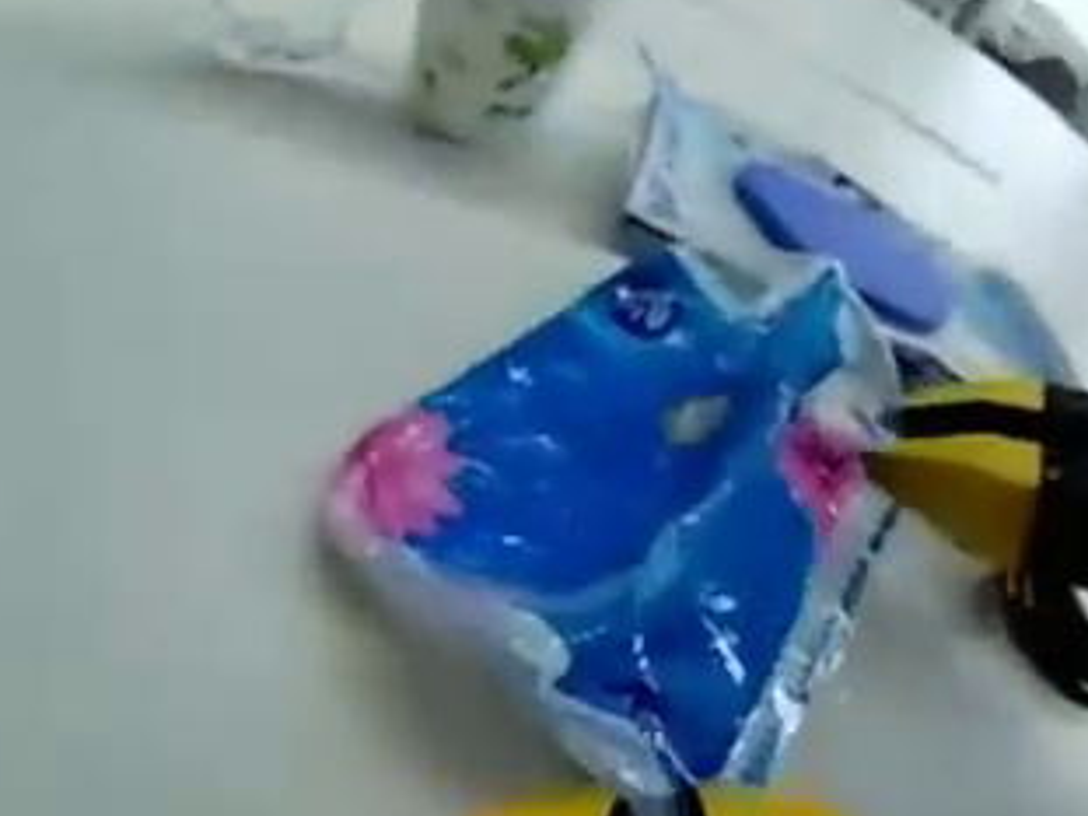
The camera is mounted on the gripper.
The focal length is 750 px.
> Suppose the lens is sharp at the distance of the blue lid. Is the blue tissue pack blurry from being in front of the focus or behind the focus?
in front of the focus
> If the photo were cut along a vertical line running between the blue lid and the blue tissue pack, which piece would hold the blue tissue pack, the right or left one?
left
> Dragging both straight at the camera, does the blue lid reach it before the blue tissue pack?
no
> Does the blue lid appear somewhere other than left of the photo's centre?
yes
